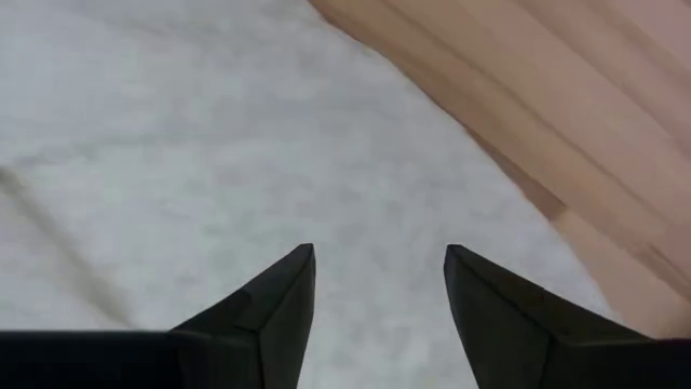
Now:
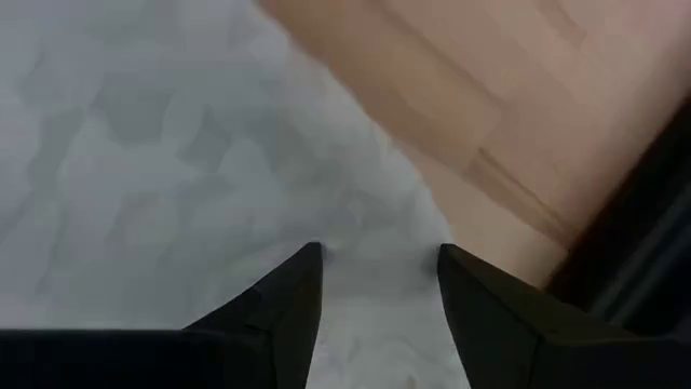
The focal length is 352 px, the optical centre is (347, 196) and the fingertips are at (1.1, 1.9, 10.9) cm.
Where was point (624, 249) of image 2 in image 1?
out of view
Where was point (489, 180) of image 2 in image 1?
[656, 264]
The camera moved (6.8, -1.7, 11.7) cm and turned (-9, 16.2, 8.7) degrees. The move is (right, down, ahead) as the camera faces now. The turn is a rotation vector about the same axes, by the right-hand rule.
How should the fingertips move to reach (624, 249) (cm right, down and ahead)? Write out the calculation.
Match in image 1: out of view, so can't triangulate
Depth by eye: about 13.0 cm
Right of the camera: about 10.4 cm
Down from the camera: about 2.0 cm
Offset = (right, down, depth) - fingertips = (10.4, 2.0, 13.0) - (1.1, 1.9, 10.9) = (9.3, 0.1, 2.1) cm
Would the fingertips close on that exact spot? no
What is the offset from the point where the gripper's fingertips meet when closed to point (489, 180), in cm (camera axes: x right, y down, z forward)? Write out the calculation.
Match in image 1: (656, 264)
Lens distortion: small, but the point shifts too little to triangulate reliably
Depth by eye: about 12.4 cm
Right of the camera = (x - centre x) * depth / focal length = (489 - 347) * 12.4 / 352 = 5.0 cm
Down from the camera = (y - centre y) * depth / focal length = (180 - 196) * 12.4 / 352 = -0.6 cm
Offset = (right, down, depth) - fingertips = (5.0, -0.6, 12.4) - (1.1, 1.9, 10.9) = (3.9, -2.5, 1.5) cm
Would the fingertips close on that exact spot? no
